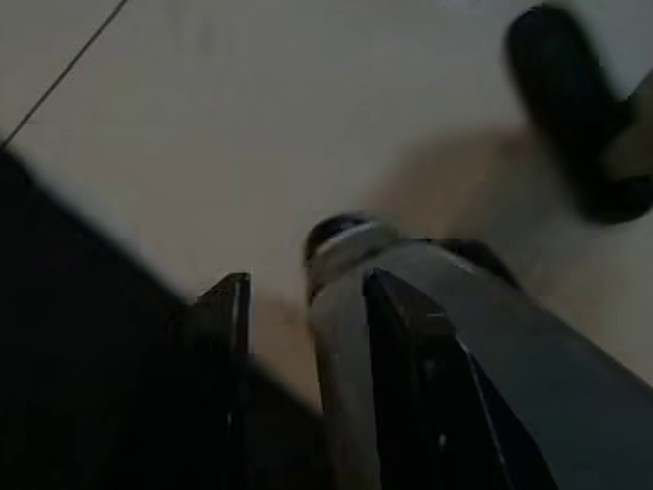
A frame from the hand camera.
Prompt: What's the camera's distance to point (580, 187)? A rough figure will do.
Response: 0.65 meters.

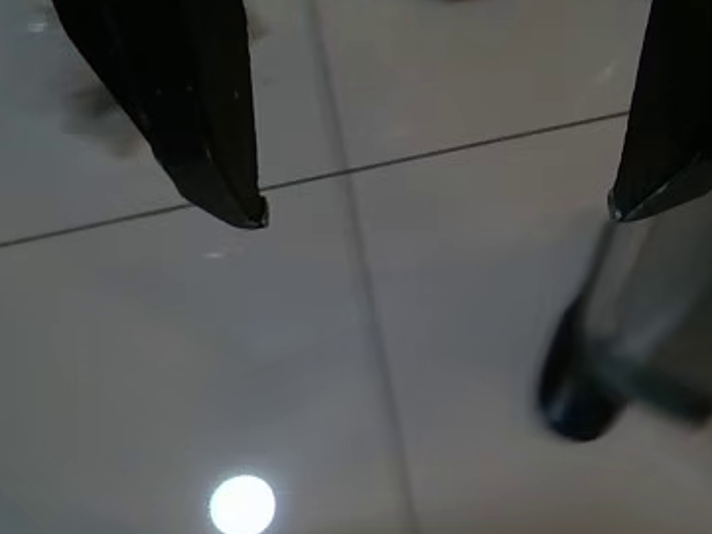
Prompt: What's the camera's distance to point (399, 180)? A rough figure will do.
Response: 0.64 meters.

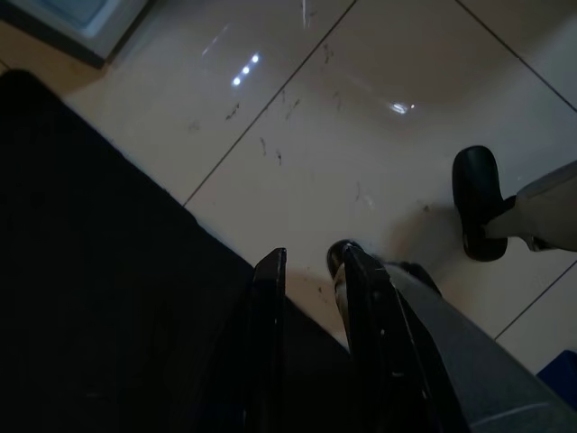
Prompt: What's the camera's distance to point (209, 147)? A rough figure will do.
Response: 0.64 meters.

